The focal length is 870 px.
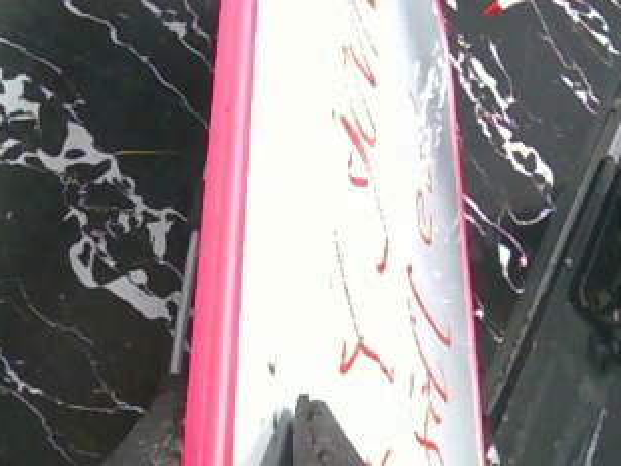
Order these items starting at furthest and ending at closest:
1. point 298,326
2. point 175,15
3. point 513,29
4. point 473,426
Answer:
point 513,29 → point 175,15 → point 473,426 → point 298,326

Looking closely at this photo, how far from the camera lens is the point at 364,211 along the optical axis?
0.224 meters

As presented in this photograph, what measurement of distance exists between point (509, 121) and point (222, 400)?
1.554 feet

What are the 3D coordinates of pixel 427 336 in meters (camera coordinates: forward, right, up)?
(0.285, 0.038, -0.034)

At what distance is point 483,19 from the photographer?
58.0 cm

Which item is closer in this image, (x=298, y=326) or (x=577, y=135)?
(x=298, y=326)

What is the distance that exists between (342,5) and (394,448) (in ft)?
0.385

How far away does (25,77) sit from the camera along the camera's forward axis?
366 mm

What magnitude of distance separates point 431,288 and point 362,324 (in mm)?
108

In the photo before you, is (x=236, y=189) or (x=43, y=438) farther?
(x=43, y=438)

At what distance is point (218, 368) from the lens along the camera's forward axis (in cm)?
12.0

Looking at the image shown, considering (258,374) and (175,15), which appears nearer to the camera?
(258,374)

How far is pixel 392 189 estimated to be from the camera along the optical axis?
0.264 m

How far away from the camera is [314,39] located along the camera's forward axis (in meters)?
0.201

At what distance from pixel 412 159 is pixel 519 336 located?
9.00 inches

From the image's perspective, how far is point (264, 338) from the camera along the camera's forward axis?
5.34 inches

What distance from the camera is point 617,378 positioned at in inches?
21.41

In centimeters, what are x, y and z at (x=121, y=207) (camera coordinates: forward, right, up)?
(37.3, -8.2, 1.0)

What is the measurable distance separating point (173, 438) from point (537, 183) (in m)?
0.474

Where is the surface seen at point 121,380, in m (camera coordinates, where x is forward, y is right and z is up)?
(0.346, -0.077, -0.060)

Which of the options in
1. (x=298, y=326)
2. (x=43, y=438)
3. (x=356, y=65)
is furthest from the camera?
(x=43, y=438)

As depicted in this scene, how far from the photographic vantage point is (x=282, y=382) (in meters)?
0.143

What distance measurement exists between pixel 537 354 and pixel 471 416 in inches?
6.97
